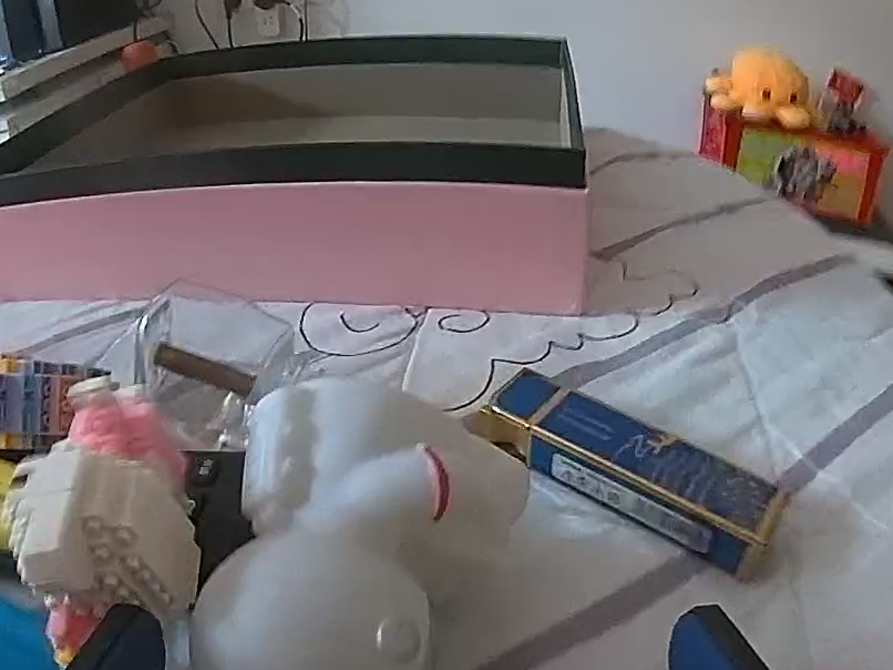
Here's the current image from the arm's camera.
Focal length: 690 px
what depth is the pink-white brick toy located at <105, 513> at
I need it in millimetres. Roughly 106 millimetres
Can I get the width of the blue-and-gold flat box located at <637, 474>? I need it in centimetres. Roughly 2.3 centimetres
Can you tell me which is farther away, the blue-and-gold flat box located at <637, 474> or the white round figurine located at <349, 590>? The blue-and-gold flat box
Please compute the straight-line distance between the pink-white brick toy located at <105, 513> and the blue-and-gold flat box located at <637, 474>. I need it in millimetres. Roughly 112 millimetres
